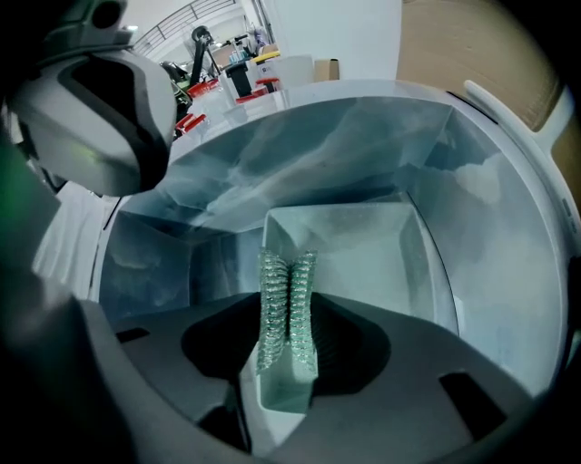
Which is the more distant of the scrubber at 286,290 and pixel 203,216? pixel 203,216
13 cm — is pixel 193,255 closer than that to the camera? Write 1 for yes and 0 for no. 0
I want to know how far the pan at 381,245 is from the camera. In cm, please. 14.3 cm
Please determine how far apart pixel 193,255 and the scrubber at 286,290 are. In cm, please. 16.4 cm
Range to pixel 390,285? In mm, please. 125 mm
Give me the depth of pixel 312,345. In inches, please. 3.2 in
